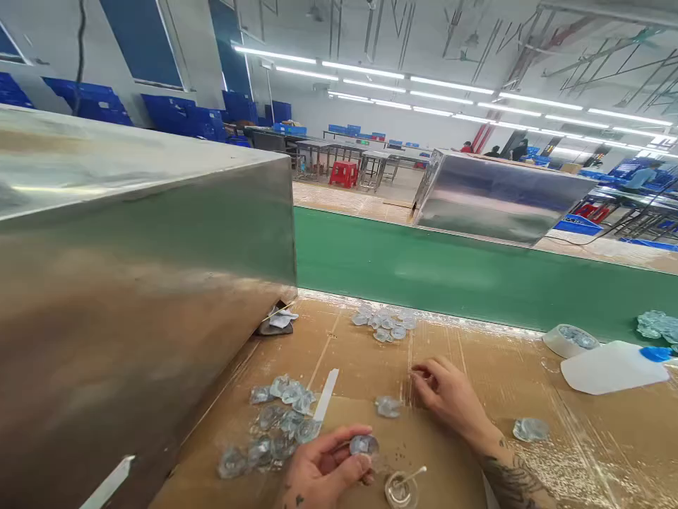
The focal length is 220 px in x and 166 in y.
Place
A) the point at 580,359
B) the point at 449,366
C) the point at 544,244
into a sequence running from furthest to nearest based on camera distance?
the point at 544,244
the point at 580,359
the point at 449,366

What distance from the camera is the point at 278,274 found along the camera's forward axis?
0.41 metres

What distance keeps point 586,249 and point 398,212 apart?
1.07 meters

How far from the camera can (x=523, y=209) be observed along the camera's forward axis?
872mm

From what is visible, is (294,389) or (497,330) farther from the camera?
(497,330)

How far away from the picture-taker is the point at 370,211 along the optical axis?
1.09 meters

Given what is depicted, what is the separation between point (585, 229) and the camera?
188.7 cm

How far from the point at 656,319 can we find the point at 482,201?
30.63 inches

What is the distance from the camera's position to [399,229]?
1041 mm

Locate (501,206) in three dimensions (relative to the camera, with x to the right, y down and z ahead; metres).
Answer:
(0.734, -0.289, 0.898)

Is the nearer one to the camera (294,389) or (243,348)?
(294,389)

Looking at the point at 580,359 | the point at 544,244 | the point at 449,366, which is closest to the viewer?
the point at 449,366

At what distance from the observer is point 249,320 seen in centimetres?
36.0

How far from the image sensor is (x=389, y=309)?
1.667ft

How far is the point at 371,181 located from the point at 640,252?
3.54 metres

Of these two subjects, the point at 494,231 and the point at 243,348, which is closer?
the point at 243,348

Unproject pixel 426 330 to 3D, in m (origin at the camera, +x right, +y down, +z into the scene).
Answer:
(0.199, 0.228, 0.471)

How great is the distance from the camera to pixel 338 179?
3755mm

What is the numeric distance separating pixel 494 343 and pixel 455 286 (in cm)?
65.6

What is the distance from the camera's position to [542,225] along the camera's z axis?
2.987 feet

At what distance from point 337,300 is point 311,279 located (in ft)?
2.15

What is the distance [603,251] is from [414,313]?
142.7 centimetres

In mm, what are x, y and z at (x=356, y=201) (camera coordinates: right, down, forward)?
(101, -377, 1200)
